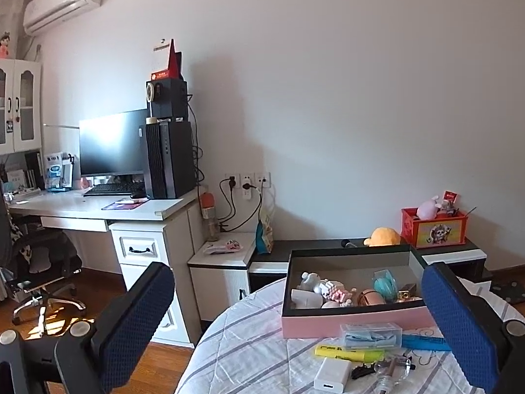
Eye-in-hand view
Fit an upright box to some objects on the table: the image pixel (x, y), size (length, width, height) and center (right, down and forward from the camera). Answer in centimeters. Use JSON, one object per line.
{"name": "white power adapter", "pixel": [333, 376], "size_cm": [4.6, 3.8, 1.8], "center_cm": [8.9, 24.1, 34.3]}
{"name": "clear plastic case", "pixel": [388, 336], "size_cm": [8.6, 3.0, 4.2], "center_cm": [15.5, 21.4, 38.5]}

